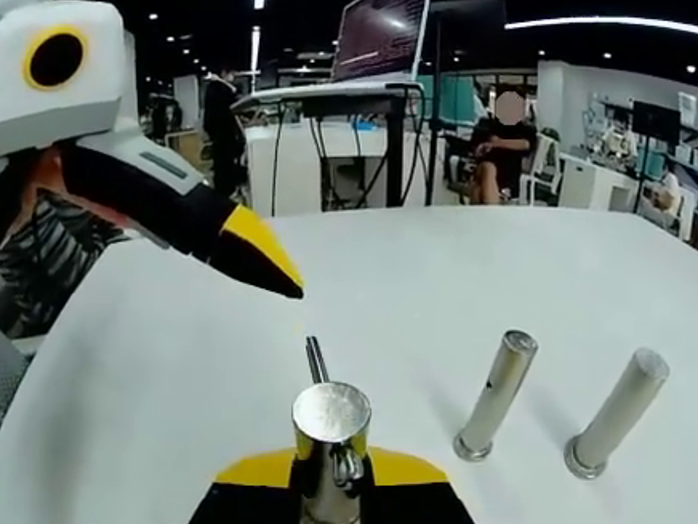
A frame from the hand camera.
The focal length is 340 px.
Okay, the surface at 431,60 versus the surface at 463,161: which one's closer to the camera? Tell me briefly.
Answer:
Going with the surface at 431,60.
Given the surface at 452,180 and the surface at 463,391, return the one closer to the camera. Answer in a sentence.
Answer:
The surface at 463,391 is nearer the lens.
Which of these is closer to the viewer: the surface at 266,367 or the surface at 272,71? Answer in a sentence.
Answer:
The surface at 266,367 is in front.
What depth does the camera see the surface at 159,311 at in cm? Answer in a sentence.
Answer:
Its depth is about 22 cm.
